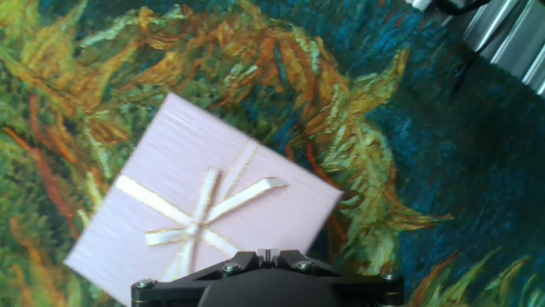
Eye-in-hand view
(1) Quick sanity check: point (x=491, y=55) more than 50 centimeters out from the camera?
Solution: no
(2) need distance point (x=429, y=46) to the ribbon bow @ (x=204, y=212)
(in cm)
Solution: 27.1 centimeters
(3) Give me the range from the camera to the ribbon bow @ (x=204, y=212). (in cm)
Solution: 28.4 centimeters
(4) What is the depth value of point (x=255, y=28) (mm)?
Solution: 368 millimeters
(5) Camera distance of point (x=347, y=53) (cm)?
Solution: 37.7 centimeters
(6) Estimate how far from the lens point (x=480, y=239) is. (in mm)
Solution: 395 millimeters
